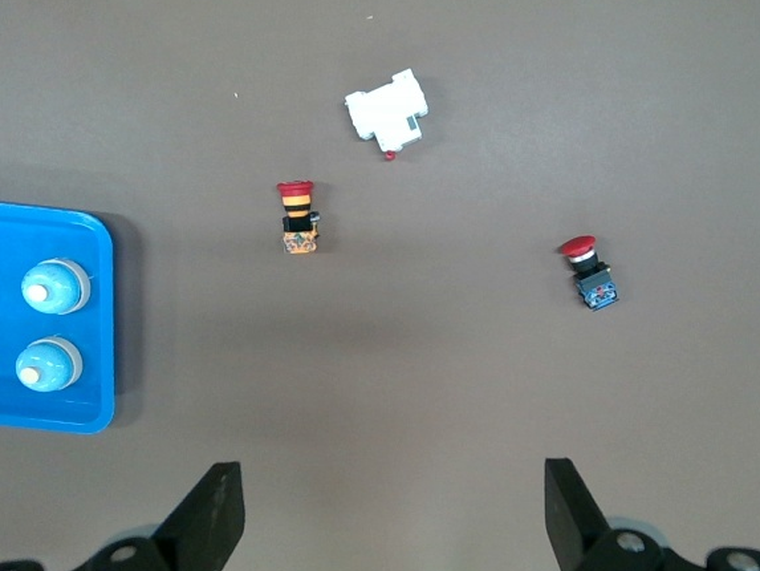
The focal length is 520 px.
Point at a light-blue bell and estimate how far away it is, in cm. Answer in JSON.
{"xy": [57, 287], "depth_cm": 56.1}
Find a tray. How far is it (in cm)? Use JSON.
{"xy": [36, 234], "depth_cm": 58.9}
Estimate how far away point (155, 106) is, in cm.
56.1
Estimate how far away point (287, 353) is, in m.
0.61
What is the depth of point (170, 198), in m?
0.58
